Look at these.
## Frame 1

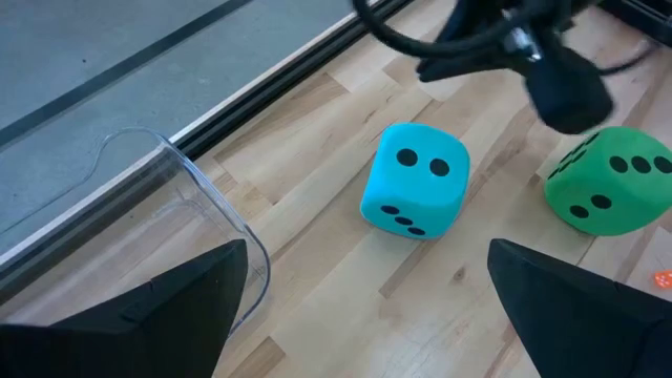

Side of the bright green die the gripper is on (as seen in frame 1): left
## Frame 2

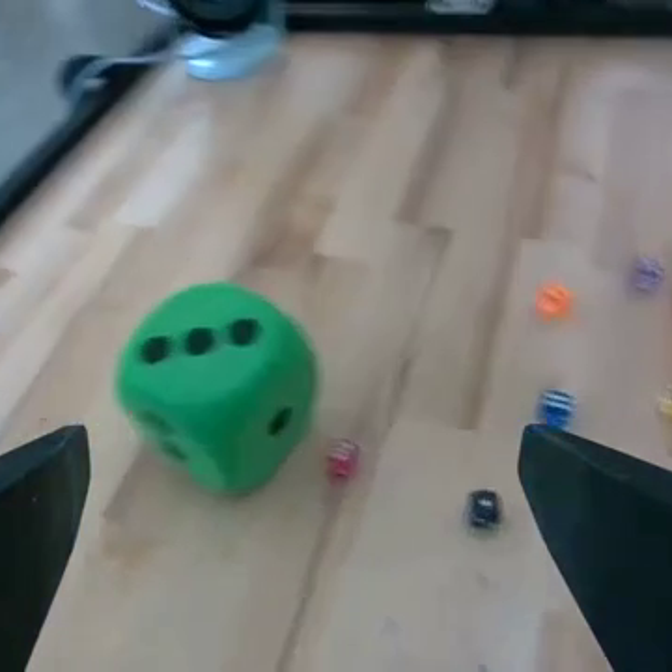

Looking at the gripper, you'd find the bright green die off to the left in this shot.
